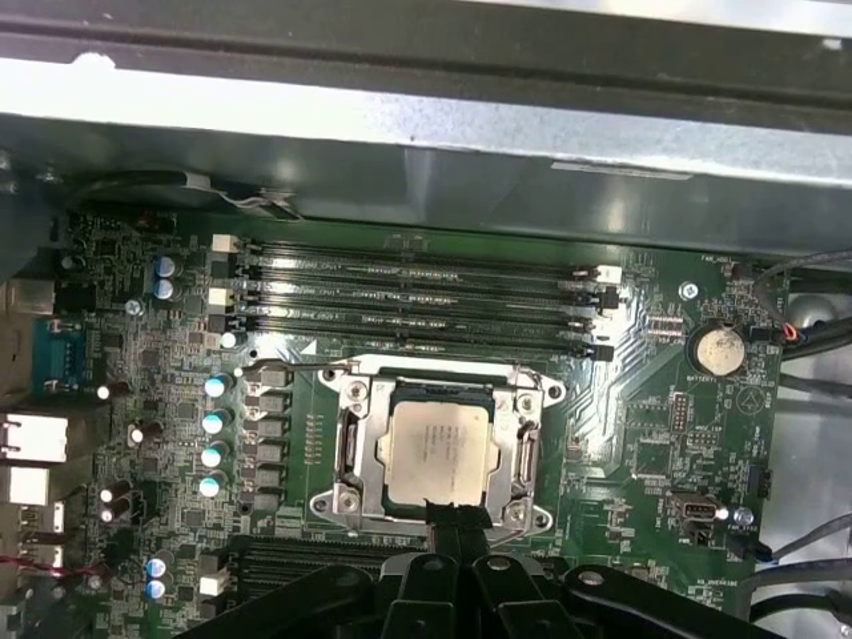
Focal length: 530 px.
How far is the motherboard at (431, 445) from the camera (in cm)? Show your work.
Actual size ≈ 28.6 cm
Opposite edges: (69, 419), (770, 471)
Apparent size = √((770 - 69)² + (471 - 419)²) = 703 px
Distance = focal length · actual size / apparent size = 530 · 28.6 / 703 = 21.6 cm
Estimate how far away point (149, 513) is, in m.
0.221
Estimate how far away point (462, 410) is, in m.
0.217
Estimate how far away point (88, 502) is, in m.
0.224
